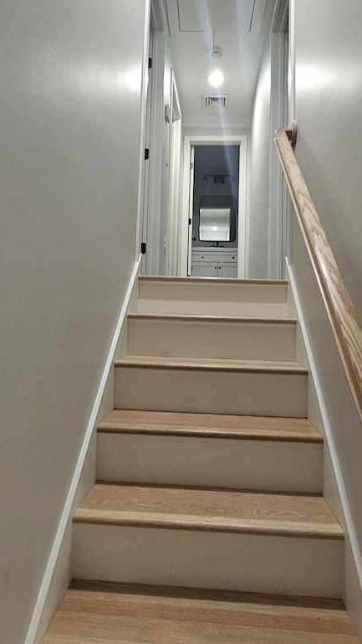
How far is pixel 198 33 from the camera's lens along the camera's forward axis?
3801 mm

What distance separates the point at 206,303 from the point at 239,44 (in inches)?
111

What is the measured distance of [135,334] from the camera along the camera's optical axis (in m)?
2.17

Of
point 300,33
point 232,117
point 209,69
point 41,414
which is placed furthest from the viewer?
point 232,117

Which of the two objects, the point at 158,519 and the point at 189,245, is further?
the point at 189,245

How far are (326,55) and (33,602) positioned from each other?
1875 millimetres

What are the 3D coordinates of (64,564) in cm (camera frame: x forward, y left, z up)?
(131, 32, -66)

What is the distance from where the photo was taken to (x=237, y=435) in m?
1.55

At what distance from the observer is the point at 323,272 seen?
3.74ft

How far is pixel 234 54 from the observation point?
4141 mm

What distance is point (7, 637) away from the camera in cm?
100

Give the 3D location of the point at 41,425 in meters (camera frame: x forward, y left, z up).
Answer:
(1.16, 0.34, -0.25)

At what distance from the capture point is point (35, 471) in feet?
3.71

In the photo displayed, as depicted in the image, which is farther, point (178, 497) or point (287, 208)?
point (287, 208)

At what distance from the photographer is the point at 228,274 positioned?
7.21m

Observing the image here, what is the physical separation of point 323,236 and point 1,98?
2.85ft

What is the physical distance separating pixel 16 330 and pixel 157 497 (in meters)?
0.78

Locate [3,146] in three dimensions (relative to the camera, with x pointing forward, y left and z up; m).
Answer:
(0.89, 0.35, 0.34)

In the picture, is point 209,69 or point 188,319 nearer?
point 188,319

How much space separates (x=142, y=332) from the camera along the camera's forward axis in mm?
2173

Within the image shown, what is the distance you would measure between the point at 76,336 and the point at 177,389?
578 millimetres

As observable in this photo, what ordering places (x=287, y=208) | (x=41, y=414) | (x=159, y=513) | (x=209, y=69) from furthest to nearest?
(x=209, y=69)
(x=287, y=208)
(x=159, y=513)
(x=41, y=414)

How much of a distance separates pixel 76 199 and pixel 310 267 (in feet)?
3.25
